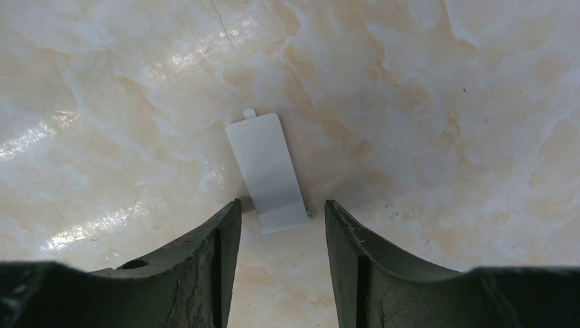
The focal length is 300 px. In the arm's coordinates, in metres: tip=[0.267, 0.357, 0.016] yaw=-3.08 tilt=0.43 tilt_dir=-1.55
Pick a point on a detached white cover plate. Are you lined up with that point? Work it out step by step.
Detached white cover plate: pixel (254, 134)
Going straight down, the gripper lands at: (282, 205)
Error right in the picture ~ -0.012 m
Error up in the picture ~ 0.038 m
Picture right, in the arm's axes = (cos(yaw), sin(yaw)) = (cos(-3.08), sin(-3.08)) = (-0.998, -0.062)
Picture up, in the arm's axes = (-sin(yaw), cos(yaw)) = (0.062, -0.998)
Move = error right * picture right + error up * picture up = -0.012 * (-0.998, -0.062) + 0.038 * (0.062, -0.998) = (0.014, -0.037) m
Target = tip + move = (0.267, 0.357) + (0.014, -0.037) = (0.281, 0.320) m
Length of the move = sqrt(0.014**2 + (-0.037)**2) = 0.040 m
Lined up (within 0.02 m)? 0.040 >= 0.02, so no
